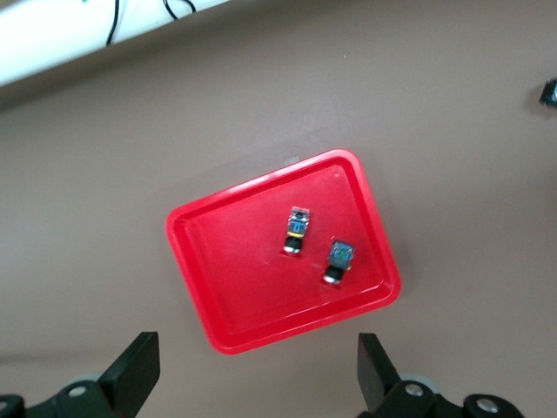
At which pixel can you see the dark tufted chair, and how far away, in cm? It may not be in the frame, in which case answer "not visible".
not visible

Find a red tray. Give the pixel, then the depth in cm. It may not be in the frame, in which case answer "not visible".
column 236, row 270, 57.6cm

